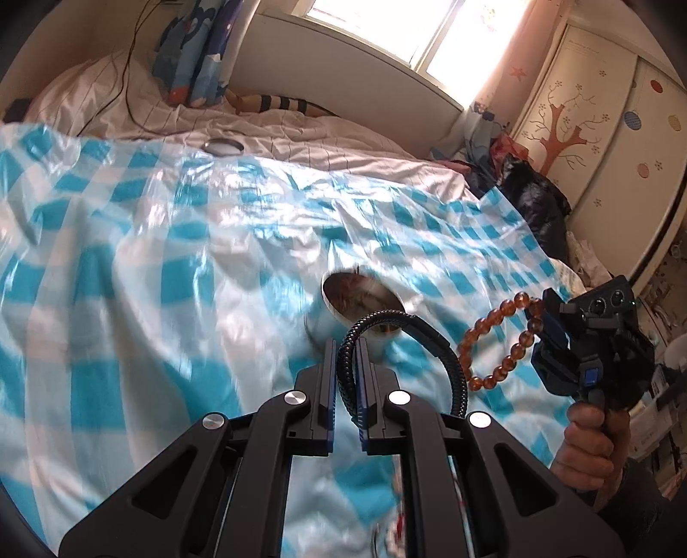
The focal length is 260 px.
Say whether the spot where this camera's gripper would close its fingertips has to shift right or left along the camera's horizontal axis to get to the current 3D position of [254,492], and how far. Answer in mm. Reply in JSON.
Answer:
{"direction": "left", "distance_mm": 18}

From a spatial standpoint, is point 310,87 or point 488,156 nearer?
point 310,87

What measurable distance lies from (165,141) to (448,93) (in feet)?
4.464

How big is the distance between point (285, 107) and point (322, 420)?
1003 millimetres

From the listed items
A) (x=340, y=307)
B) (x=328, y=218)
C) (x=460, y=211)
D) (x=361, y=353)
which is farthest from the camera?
(x=460, y=211)

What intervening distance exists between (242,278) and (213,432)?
22.2cm

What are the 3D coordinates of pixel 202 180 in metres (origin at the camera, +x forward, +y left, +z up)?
(0.387, 0.240, 0.170)

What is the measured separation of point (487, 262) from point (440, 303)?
32.4 centimetres

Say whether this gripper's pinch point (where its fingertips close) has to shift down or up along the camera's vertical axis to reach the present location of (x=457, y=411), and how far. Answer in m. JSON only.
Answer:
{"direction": "down", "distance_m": 0.038}

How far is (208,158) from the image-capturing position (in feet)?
1.460

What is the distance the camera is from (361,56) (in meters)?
0.793

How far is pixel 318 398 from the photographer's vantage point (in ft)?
0.264

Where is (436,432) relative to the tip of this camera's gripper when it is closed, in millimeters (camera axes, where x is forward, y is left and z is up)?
(-69, -27, -8)

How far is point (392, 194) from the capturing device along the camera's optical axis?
2.000ft

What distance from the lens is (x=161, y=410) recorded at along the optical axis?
0.139 m

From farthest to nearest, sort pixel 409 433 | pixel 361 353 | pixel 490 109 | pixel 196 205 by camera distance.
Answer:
1. pixel 490 109
2. pixel 196 205
3. pixel 361 353
4. pixel 409 433

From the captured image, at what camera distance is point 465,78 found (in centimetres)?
104.0

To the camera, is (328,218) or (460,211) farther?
(460,211)

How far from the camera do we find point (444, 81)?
1.053 m

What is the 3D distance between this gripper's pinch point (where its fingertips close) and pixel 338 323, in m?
0.105

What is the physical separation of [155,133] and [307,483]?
0.714 meters

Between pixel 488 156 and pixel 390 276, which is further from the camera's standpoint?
pixel 488 156

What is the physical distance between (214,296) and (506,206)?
0.967 meters

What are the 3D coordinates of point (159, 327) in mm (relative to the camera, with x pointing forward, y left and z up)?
(165, 139, -36)

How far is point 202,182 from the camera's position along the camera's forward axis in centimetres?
38.6

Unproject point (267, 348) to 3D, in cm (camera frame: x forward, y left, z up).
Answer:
(21.7, 6.4, -5.9)

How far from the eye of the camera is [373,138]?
3.097 ft
